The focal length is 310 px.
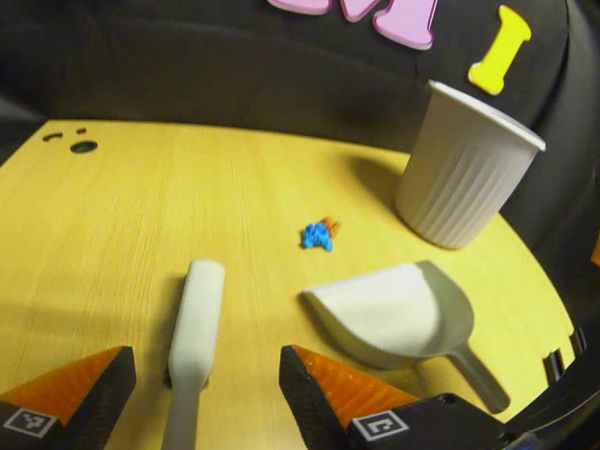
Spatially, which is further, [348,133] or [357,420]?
[348,133]

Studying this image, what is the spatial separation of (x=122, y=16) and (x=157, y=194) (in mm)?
333

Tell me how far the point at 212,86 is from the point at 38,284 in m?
0.455

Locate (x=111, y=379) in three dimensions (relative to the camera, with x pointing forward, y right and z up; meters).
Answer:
(0.091, -0.068, -0.073)

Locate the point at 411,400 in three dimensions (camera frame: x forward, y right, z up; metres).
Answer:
(0.090, 0.047, -0.070)

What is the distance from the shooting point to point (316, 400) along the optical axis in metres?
0.095

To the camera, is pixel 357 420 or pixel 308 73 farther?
pixel 308 73

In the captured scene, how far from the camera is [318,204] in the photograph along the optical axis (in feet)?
1.480

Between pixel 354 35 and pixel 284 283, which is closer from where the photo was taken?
pixel 284 283

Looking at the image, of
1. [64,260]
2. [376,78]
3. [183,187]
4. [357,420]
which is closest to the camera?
[357,420]

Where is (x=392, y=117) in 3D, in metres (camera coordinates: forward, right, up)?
(0.614, 0.215, 0.253)

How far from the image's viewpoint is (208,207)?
1.249 ft

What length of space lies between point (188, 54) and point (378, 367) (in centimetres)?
54.5

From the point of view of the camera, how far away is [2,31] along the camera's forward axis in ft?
0.711

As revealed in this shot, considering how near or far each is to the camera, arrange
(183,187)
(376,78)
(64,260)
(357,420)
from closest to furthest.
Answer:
(357,420)
(64,260)
(183,187)
(376,78)

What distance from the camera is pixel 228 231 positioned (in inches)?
13.92

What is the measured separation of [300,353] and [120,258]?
23.2 cm

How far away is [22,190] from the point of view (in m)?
0.294

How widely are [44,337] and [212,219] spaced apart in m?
0.246

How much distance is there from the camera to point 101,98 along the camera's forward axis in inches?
16.99

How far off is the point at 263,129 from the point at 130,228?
1.263ft

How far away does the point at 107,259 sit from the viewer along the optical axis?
265mm

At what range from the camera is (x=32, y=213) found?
0.891 feet
